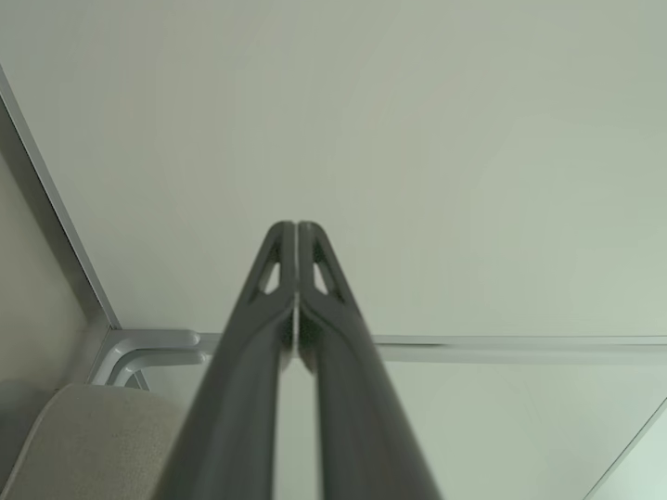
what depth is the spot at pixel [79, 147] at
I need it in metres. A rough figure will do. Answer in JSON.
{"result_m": 0.62}
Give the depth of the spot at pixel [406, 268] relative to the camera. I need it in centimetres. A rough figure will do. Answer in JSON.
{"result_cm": 79}
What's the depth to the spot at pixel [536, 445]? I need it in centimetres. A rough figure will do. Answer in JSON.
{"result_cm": 116}
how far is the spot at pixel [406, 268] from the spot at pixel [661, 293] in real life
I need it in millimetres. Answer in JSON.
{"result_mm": 430}
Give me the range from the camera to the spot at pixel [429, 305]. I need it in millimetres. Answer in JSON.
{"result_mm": 855}
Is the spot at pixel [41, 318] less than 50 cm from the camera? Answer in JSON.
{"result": false}
